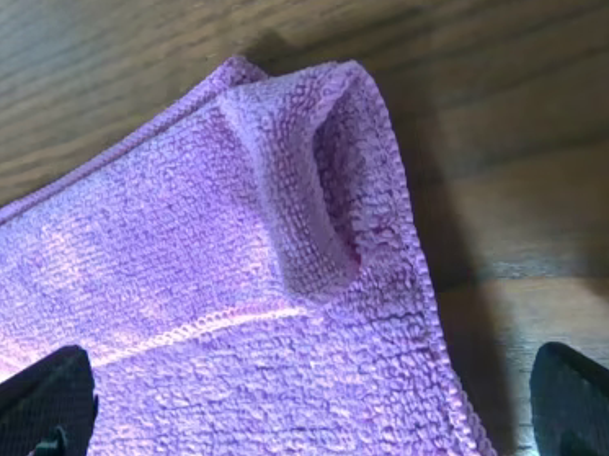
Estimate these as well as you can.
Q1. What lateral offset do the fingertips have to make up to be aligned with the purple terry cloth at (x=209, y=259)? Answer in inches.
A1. Probably 1.0 inches to the left.

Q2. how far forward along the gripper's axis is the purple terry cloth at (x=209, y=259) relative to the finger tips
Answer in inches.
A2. Something like 2.0 inches.

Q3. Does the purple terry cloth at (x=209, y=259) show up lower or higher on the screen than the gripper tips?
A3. The purple terry cloth at (x=209, y=259) is higher in the image.

